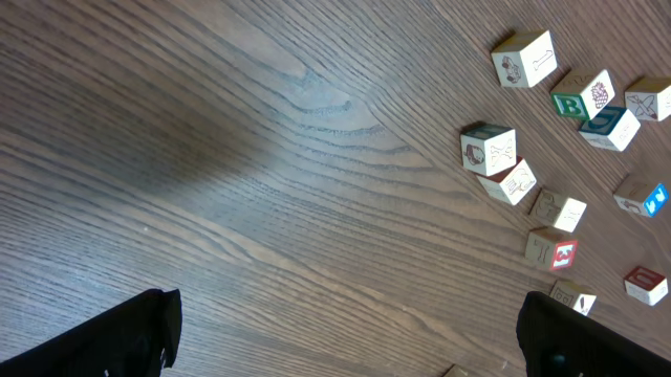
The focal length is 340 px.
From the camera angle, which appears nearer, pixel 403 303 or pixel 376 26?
pixel 376 26

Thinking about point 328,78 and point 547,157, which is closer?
point 328,78

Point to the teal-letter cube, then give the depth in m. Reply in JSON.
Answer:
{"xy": [610, 128], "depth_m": 0.305}

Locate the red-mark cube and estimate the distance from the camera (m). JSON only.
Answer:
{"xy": [646, 285], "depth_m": 0.429}

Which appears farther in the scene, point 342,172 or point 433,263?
point 433,263

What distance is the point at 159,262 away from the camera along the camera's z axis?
230 mm

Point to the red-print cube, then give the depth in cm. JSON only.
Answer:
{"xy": [555, 251], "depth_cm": 32.7}

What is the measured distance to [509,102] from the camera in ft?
0.954

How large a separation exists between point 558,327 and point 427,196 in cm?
22.1

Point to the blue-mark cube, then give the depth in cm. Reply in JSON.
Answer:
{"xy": [643, 197], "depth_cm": 35.7}

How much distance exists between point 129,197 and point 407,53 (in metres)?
0.211

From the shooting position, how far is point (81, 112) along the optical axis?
0.620 feet

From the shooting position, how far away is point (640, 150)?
0.375 metres

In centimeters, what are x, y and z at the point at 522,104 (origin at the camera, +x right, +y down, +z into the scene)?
(16.3, -7.5, 29.7)

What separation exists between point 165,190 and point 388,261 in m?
0.186

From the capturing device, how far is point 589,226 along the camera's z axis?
1.263 ft

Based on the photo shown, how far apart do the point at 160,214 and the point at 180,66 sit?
94mm

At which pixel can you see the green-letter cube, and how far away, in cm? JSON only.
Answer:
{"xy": [571, 105], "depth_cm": 29.2}

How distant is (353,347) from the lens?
0.317 meters

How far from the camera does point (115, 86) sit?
0.626 ft

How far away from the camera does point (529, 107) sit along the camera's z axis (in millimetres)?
301

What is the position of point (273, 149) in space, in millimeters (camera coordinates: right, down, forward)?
(-43, -28, 233)
